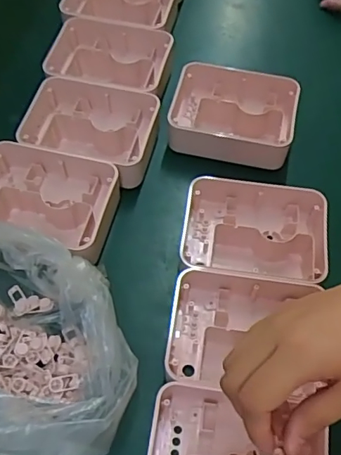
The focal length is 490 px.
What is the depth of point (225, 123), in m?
0.509
